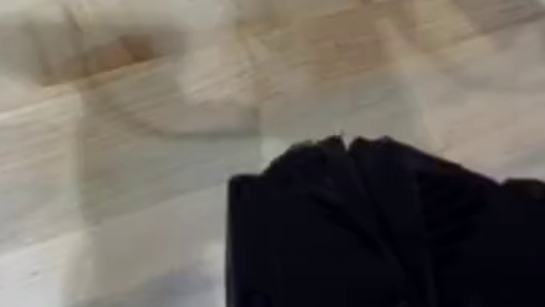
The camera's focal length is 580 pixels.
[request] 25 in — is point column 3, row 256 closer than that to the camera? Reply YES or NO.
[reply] YES
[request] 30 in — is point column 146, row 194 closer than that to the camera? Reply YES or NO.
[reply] YES
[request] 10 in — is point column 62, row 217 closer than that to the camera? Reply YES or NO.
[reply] NO
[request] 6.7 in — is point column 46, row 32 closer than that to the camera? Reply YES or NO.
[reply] NO
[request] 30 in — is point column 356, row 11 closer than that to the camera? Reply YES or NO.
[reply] YES
